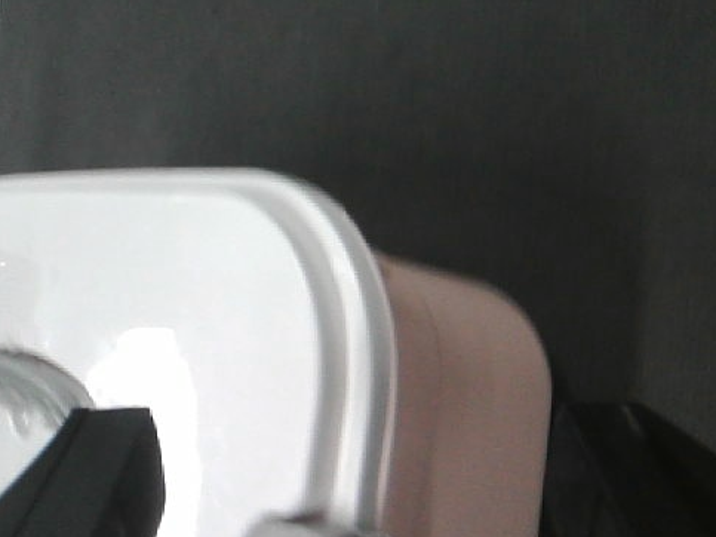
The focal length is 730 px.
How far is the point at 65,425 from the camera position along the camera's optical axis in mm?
101

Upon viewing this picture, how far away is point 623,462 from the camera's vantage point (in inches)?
3.77

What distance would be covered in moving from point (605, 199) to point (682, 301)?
0.158ft

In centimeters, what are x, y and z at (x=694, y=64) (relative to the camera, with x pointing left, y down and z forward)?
(-12.0, -7.3, 26.5)

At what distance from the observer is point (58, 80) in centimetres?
63.8

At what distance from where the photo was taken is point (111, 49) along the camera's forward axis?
58.3 centimetres

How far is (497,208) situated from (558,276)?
42 millimetres

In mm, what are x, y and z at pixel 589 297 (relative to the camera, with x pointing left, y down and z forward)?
(-88, 11, 282)

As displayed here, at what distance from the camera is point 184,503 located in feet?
0.551

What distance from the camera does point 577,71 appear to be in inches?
11.73

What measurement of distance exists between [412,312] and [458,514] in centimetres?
5.9

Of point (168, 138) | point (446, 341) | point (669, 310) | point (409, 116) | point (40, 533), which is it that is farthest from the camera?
point (168, 138)

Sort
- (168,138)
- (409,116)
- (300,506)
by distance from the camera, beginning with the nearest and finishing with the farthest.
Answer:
(300,506) → (409,116) → (168,138)

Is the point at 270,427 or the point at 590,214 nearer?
the point at 270,427

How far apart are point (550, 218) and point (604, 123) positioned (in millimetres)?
42

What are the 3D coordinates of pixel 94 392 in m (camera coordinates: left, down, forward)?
(0.072, 0.034, 0.201)

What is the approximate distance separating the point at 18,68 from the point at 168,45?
10.25 inches

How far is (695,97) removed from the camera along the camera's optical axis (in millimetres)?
264

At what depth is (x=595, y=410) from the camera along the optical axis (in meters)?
0.107

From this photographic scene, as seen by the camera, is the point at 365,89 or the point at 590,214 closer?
the point at 590,214

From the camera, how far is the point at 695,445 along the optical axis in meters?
0.098

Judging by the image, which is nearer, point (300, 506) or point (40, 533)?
point (40, 533)
